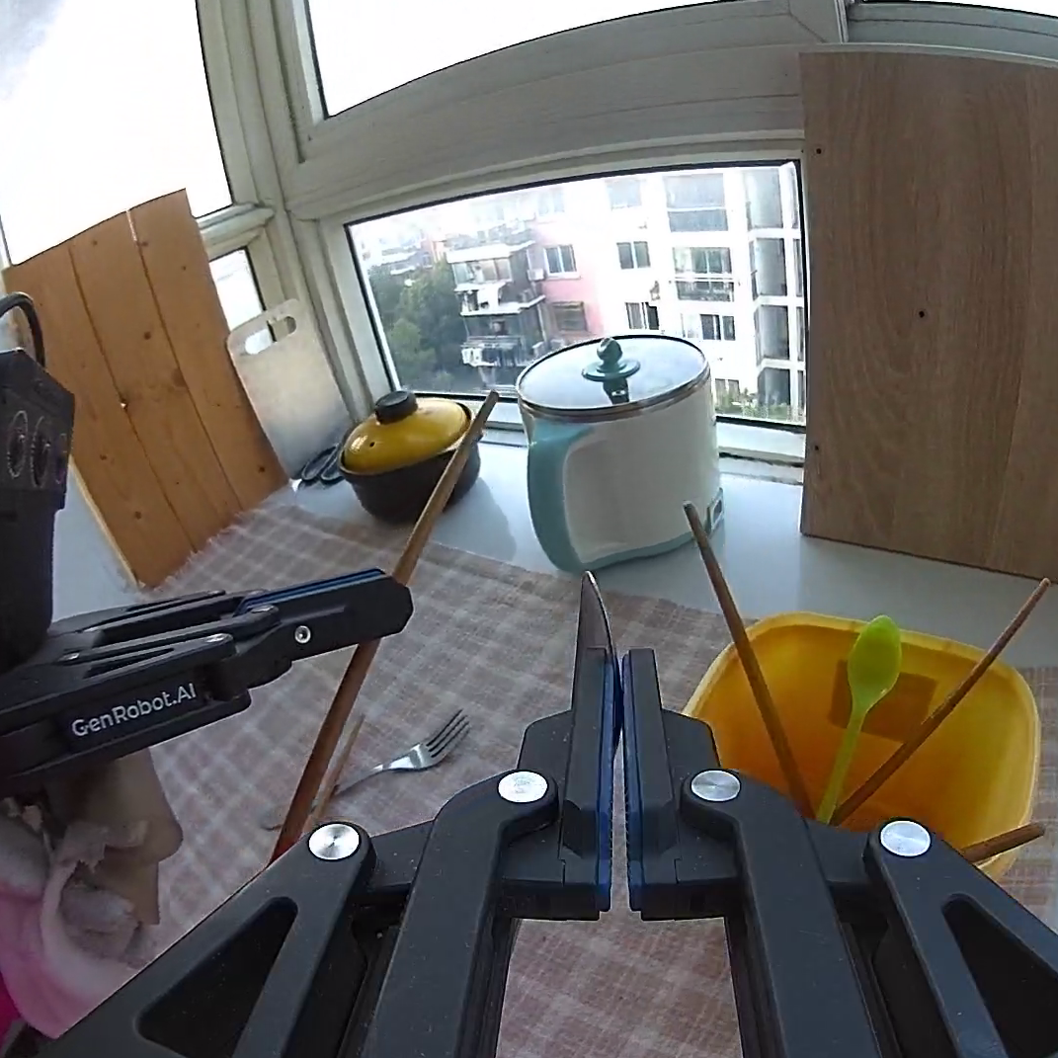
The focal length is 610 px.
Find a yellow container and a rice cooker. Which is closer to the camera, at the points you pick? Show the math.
Yellow container: pixel (965, 785), depth ≈ 23.6 cm
Rice cooker: pixel (619, 416), depth ≈ 45.1 cm
Compare the depths: 23.6 < 45.1
Closer to the camera: yellow container
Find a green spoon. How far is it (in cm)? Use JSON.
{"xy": [877, 652], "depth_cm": 24.3}
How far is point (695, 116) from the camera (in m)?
0.430
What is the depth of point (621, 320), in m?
0.669
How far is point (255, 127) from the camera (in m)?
0.605
